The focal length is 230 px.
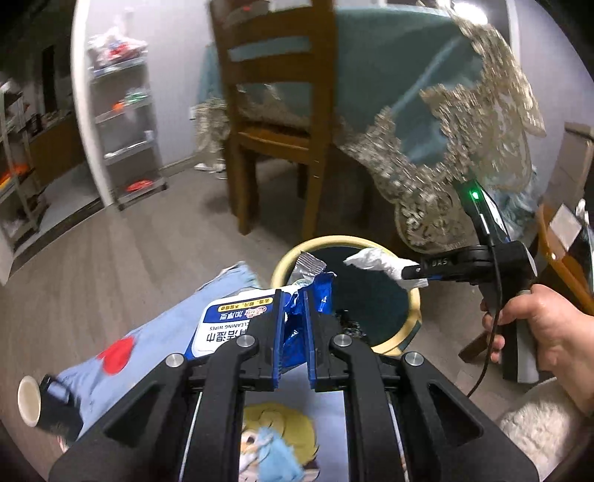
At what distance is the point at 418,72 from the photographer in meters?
0.252

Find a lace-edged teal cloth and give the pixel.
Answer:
[438, 122]

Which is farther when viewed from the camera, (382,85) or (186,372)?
(382,85)

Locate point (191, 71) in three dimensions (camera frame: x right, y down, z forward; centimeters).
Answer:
(-66.7, -109.9, 104.9)

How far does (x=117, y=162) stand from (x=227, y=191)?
0.726 m

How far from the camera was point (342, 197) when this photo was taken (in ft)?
3.643

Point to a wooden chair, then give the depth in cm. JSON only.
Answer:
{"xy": [274, 122], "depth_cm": 58.1}

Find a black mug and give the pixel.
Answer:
[41, 403]

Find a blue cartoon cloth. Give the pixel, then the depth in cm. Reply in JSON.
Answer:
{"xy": [141, 344], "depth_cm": 29.0}

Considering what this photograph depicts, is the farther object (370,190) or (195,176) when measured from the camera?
(195,176)

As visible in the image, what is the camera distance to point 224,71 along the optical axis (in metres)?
0.508

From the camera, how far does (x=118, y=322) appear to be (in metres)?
0.545

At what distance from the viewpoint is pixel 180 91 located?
3.576ft

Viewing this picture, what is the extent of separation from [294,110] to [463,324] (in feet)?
2.667

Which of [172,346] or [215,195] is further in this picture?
[215,195]

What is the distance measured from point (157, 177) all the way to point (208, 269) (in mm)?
857

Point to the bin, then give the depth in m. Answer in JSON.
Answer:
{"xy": [412, 301], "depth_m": 0.345}

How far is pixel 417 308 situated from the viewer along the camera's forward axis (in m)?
0.331

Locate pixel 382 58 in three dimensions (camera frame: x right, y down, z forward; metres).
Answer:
(0.152, -0.319, 0.276)

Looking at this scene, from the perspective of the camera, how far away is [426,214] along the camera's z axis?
0.369 meters

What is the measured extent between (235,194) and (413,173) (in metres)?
0.685

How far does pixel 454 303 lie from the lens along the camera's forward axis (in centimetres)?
62.8

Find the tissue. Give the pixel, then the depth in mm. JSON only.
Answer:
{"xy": [378, 261], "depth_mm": 290}
